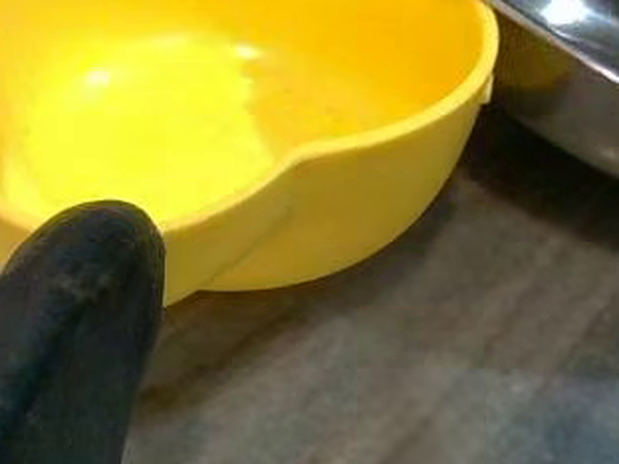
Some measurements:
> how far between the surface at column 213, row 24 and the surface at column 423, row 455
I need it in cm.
Looks like 12.8cm.
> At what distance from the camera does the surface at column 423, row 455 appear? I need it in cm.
It's 15.0cm away.
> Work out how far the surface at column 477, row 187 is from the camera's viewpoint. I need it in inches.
That's 8.2in.
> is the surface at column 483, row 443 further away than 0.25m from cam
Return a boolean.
false
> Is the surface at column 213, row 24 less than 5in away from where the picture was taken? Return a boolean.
false
